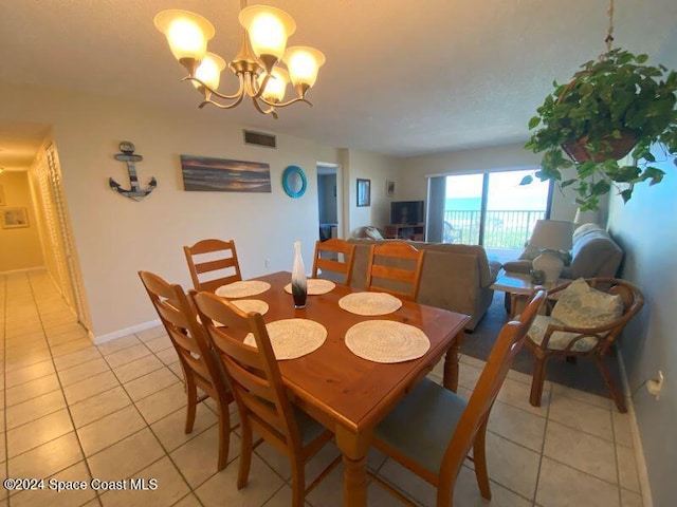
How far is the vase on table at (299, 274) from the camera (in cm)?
146.3
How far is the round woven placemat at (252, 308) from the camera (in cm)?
152.6
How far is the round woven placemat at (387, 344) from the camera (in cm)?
110.9
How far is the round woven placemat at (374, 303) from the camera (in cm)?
151.8
